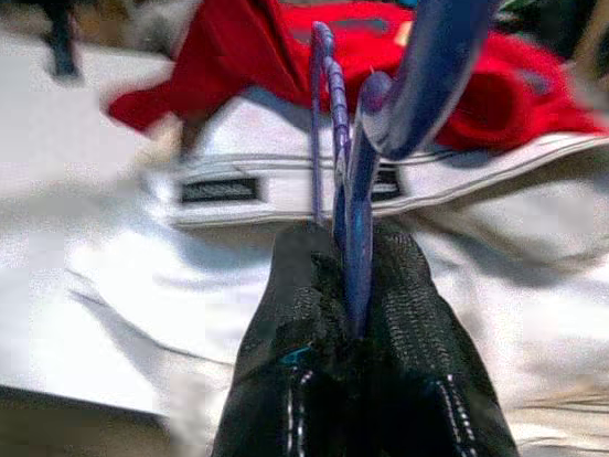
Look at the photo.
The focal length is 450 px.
> Which lies at the greater depth: the surface at (385, 245) or the surface at (561, 317)?
A: the surface at (561, 317)
B: the surface at (385, 245)
A
> Depth-wise, the surface at (600, 204) or the surface at (31, 322): which comes first?
A: the surface at (600, 204)
B: the surface at (31, 322)
A
> Are the camera and the surface at (247, 273) separated by more than 70 centimeters?
A: No
B: Yes
A
> How far is the surface at (210, 104) from me, looking through this camera?
A: 28.9 centimeters
B: 47.8 centimeters
C: 78.9 centimeters
D: 17.5 centimeters
A
> Along the viewing direction, how far away is the surface at (226, 258)?
A: 17.4 centimeters
B: 31.2 centimeters
C: 5.4 centimeters
D: 9.7 centimeters
B
> Estimate, in the real 3D scene, the distance from the surface at (31, 322) to the surface at (385, 245).
A: 5.8 centimeters
B: 33.9 centimeters
C: 18.9 centimeters
D: 10.5 centimeters
B
